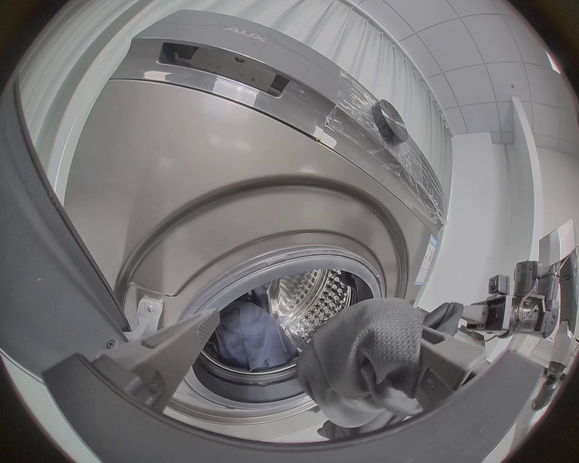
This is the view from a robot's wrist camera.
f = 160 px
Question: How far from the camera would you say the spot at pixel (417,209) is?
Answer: 210 millimetres

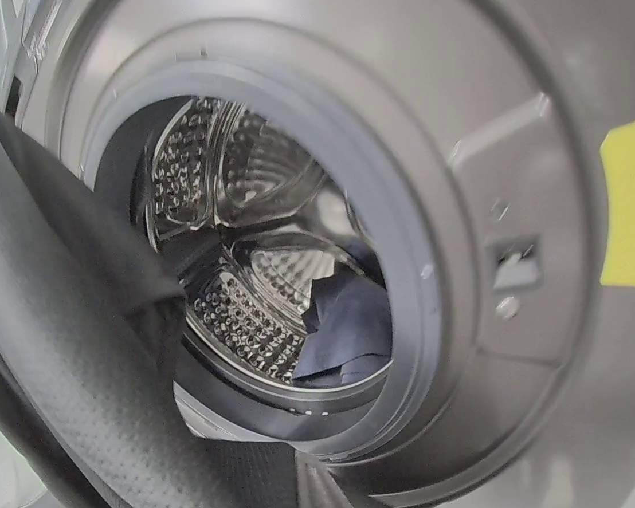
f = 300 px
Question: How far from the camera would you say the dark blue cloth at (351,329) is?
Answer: 328 millimetres

